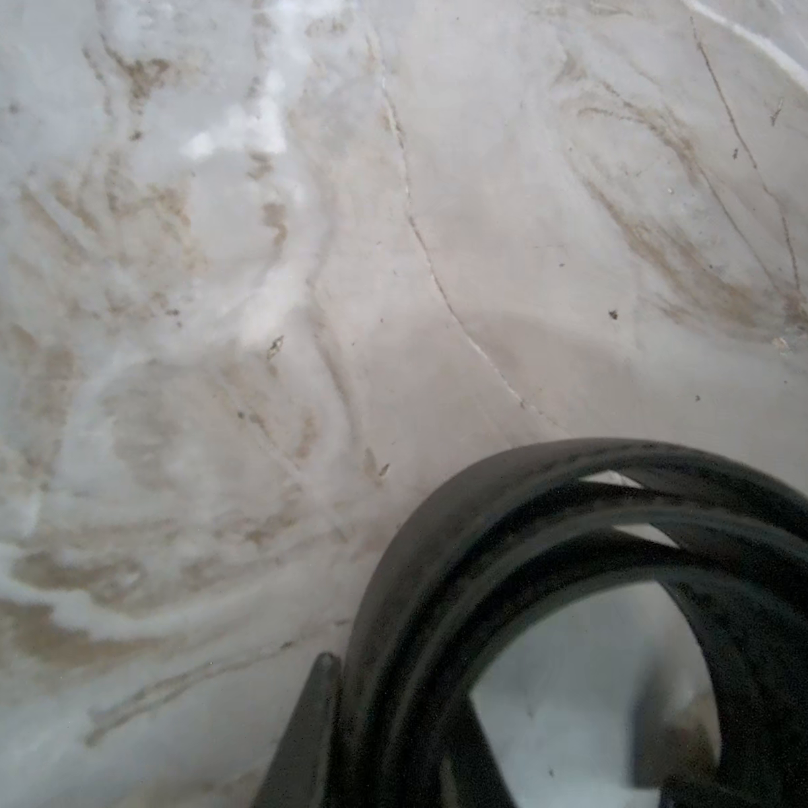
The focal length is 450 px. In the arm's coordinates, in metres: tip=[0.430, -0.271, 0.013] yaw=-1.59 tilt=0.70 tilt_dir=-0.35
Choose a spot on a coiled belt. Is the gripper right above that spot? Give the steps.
Coiled belt: at (798, 691)
Going straight down, the gripper lands at: (366, 677)
Gap right in the picture ≈ 0.090 m
Gap up in the picture ≈ -0.004 m
Picture right, in the arm's axes = (cos(yaw), sin(yaw)) = (cos(-1.59), sin(-1.59)) = (-0.019, -1.000)
Picture up, in the arm's axes = (-sin(yaw), cos(yaw)) = (1.000, -0.019)
Move = gap right × picture right + gap up × picture up = 0.090 × (-0.019, -1.000) + (-0.004) × (1.000, -0.019) = (-0.006, -0.090) m
Goal = tip + move = (0.430, -0.271) + (-0.006, -0.090) = (0.424, -0.361) m
Length of the move = √((-0.006)² + (-0.090)²) = 0.090 m
Lined up (within 0.02 m)? 0.090 ≥ 0.02, so no
